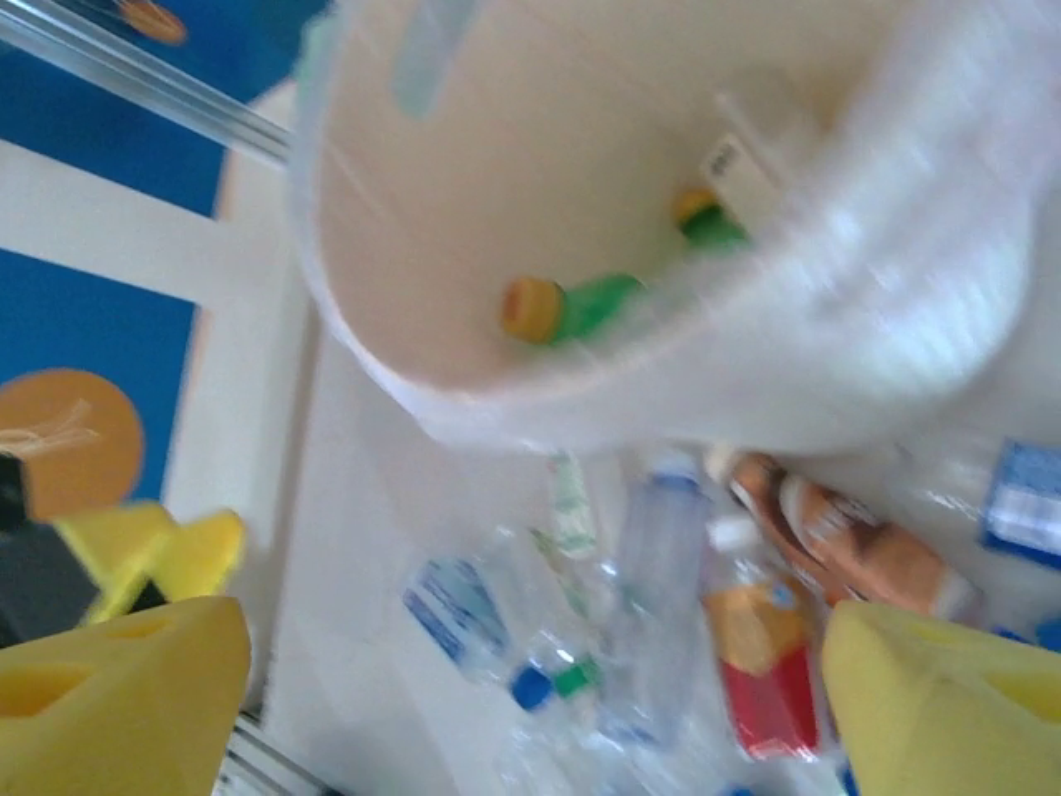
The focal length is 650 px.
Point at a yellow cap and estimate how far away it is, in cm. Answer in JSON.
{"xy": [532, 305], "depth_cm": 34.5}
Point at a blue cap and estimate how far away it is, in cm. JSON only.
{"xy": [532, 689], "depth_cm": 47.5}
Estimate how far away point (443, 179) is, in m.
0.336
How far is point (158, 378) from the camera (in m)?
0.750
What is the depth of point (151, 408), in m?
0.745
